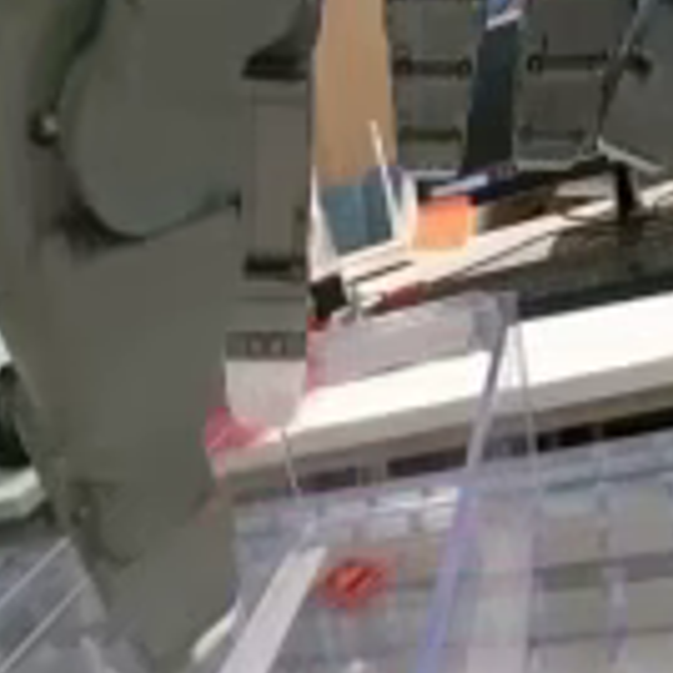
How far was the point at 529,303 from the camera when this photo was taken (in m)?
0.73

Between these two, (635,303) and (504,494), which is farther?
(635,303)

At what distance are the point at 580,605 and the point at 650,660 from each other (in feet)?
0.09

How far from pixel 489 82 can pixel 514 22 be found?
6.4 cm

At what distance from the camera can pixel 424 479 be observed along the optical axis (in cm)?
27.9

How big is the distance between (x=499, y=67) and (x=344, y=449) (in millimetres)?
726

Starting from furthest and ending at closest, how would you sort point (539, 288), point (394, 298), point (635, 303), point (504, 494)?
point (394, 298)
point (539, 288)
point (635, 303)
point (504, 494)

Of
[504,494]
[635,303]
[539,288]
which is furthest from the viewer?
[539,288]

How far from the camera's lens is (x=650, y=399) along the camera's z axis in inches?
21.15

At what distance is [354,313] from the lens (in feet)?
3.12

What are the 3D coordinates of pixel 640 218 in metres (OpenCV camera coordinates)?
(0.405, -0.119, 0.895)

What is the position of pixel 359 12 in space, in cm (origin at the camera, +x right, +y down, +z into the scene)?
(9.1, -91.4, 266.1)

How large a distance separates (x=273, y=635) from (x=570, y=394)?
38.3 centimetres

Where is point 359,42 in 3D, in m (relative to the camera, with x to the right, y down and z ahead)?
(0.092, -0.837, 2.680)

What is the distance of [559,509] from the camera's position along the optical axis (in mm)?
247

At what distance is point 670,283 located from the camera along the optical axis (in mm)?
657

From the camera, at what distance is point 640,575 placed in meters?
0.20

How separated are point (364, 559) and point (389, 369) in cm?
5.7

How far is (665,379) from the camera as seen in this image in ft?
1.71

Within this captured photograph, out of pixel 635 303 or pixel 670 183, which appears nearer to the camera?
pixel 635 303

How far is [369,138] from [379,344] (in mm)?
2521

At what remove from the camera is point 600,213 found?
1.02 meters
